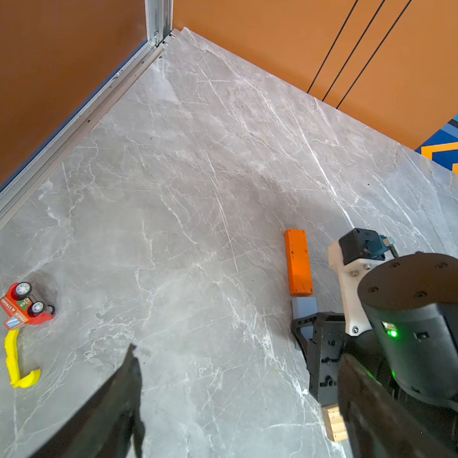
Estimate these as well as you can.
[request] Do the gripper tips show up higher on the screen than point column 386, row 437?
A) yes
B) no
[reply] A)
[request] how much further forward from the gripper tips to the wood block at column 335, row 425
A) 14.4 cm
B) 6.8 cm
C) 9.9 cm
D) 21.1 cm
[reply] C)
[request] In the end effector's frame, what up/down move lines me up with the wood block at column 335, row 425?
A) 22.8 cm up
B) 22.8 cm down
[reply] B)
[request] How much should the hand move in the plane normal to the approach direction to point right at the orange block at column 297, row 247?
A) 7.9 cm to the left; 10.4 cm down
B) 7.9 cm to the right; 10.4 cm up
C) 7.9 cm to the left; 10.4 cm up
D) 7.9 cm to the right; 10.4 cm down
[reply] D)
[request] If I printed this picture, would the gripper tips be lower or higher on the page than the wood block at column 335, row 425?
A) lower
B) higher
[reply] B)
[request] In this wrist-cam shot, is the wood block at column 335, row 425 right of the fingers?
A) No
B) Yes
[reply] B)
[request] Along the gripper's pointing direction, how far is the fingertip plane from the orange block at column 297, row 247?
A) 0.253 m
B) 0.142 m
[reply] A)
